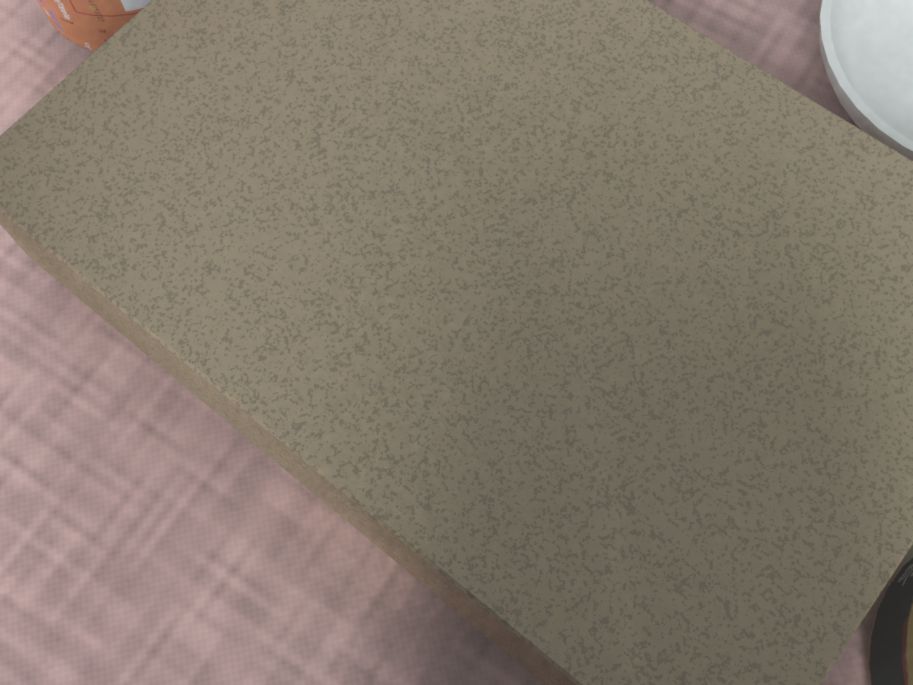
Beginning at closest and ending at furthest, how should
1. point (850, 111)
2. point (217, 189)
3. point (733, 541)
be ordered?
point (733, 541), point (217, 189), point (850, 111)

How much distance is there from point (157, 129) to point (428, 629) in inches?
6.15

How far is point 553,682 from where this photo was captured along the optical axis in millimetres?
263

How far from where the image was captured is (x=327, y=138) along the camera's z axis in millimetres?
288

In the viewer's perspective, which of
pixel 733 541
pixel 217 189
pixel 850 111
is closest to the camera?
pixel 733 541

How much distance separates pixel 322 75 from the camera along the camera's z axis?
296mm

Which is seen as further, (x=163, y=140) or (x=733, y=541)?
(x=163, y=140)

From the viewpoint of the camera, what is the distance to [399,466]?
0.831 ft

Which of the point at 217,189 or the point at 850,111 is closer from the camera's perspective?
the point at 217,189

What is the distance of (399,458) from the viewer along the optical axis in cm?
25.4

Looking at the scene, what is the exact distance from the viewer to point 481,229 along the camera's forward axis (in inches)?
10.89

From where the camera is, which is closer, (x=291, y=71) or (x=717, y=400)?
(x=717, y=400)

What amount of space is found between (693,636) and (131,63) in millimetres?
215

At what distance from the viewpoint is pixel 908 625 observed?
257 mm

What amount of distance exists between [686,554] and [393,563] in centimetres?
8.9

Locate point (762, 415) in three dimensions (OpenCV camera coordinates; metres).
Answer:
(0.074, 0.018, 0.256)

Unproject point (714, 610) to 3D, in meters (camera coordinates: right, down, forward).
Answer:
(0.058, 0.061, 0.239)

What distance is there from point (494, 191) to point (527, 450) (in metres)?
0.072

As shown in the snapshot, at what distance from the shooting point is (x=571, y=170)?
28.3 centimetres

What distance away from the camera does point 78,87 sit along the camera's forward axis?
11.67 inches

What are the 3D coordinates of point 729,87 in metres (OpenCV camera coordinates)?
(0.075, -0.070, 0.291)

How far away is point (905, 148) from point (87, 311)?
25.2 cm

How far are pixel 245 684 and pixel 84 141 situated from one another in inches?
6.09
